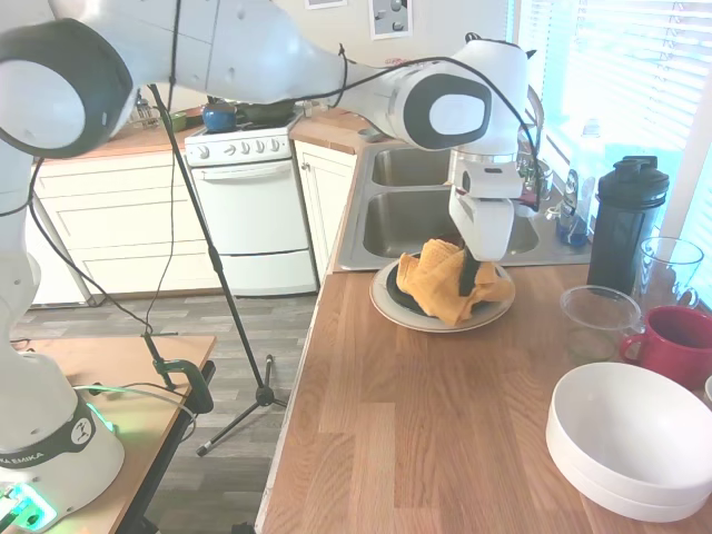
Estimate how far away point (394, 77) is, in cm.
55.2
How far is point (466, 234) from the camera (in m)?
0.601
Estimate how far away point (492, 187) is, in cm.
52.3
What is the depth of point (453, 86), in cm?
48.5
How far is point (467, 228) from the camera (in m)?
0.596
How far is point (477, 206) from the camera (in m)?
0.531
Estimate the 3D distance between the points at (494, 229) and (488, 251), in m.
0.029
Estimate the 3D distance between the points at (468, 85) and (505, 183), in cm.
12.1
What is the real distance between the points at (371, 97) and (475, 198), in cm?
19.8
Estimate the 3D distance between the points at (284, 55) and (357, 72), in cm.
16.1
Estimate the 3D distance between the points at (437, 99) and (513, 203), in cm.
15.6
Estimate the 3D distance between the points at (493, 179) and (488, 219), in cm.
4.9
